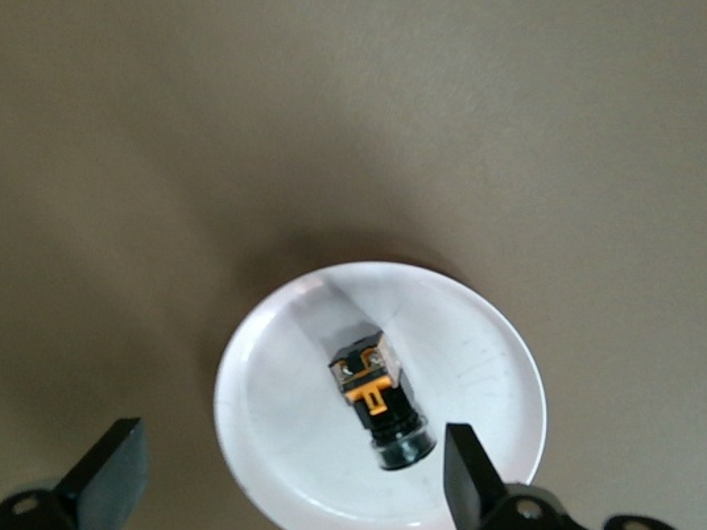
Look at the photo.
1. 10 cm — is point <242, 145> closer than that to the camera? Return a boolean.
false
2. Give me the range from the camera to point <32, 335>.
31.4 cm
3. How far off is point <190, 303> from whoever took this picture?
30.2 cm
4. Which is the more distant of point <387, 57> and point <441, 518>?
point <441, 518>
